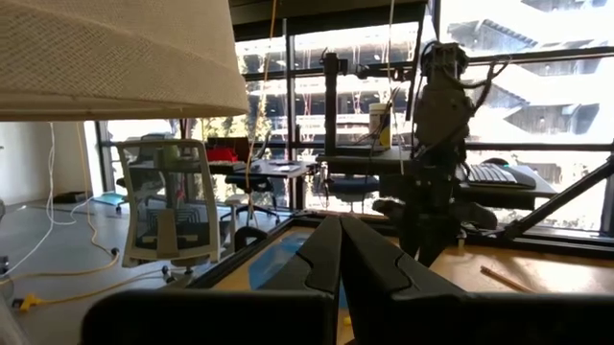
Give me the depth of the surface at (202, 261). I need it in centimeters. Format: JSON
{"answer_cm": 167.4}
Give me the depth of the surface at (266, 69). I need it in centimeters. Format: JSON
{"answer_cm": 354.5}
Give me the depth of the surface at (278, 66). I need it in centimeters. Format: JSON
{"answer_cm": 355.1}
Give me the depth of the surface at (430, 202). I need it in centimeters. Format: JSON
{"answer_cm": 41.4}
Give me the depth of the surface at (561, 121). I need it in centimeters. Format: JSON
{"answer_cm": 284.6}
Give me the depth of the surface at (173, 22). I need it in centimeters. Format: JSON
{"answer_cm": 8.2}
